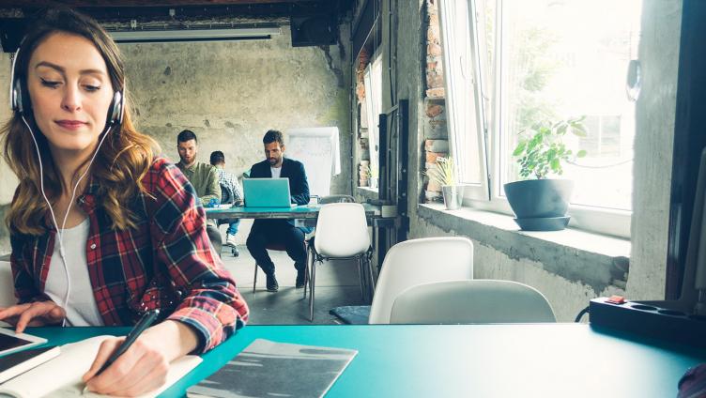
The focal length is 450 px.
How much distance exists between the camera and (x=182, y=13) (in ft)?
23.8

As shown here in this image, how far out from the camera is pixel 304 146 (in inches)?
274

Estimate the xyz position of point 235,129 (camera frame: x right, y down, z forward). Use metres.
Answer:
(-1.93, -1.14, 7.44)

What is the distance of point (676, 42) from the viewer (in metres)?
1.08

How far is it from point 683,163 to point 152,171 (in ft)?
3.89

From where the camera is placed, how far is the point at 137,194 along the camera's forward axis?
1111mm

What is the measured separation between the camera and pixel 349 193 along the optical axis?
7.52 meters

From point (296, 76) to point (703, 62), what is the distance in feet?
22.8

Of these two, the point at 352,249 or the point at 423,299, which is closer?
the point at 423,299

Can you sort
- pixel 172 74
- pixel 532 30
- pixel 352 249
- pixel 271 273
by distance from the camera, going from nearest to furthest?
pixel 532 30
pixel 352 249
pixel 271 273
pixel 172 74

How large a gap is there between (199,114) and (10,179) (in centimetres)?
300

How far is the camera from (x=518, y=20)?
8.03ft

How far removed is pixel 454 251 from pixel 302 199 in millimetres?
2981

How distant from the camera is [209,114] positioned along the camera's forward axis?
7438 mm

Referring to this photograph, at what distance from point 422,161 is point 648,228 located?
92.6 inches

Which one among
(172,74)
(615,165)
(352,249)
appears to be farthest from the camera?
(172,74)

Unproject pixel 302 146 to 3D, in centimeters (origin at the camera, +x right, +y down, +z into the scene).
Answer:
(-77, -80, 697)

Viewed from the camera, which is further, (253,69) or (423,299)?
(253,69)

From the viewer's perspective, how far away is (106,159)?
1150mm

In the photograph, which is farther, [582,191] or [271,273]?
[271,273]

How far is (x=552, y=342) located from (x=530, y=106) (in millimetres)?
1815

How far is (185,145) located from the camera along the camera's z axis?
5.00 m

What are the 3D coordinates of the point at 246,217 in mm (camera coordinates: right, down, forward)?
(-851, 146, 3635)
